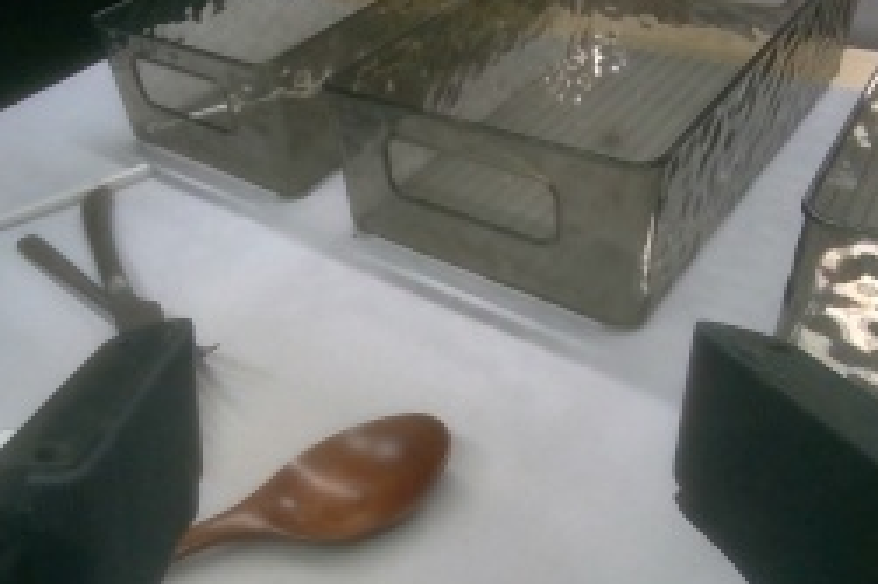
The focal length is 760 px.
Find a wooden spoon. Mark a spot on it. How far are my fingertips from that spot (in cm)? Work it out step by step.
Where the fingertips would meet: pixel (429, 358), depth ≈ 11.2 cm
Wooden spoon: pixel (351, 484), depth ≈ 24.4 cm
Ahead = object depth - fingertip depth = 24.4 - 11.2 = 13.2 cm
Right of the fingertips ≈ -1.5 cm
Down from the fingertips ≈ 4.8 cm
Distance = √(ahead² + right² + down²) = √(13.2² + (-1.5)² + 4.8²) = 14.1 cm
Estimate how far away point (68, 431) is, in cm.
7.1
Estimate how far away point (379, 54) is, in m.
0.352
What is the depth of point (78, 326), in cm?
35.2
